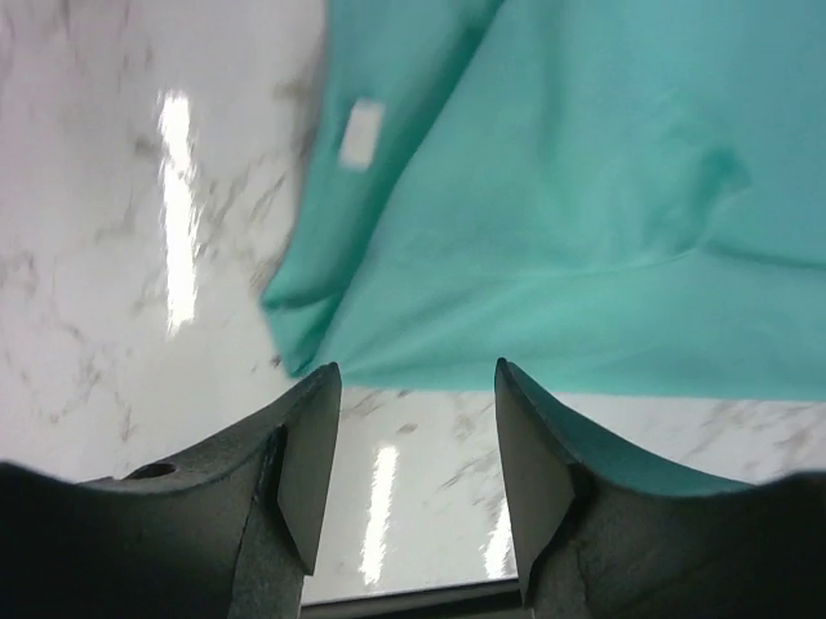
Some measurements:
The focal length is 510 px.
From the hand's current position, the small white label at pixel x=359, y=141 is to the left.
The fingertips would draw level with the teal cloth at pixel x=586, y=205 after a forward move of 12.5 centimetres.
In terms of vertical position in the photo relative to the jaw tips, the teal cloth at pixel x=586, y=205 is further up.
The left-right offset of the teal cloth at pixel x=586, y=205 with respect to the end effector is 8.7 centimetres to the right.
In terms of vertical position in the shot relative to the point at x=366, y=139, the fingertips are further down.
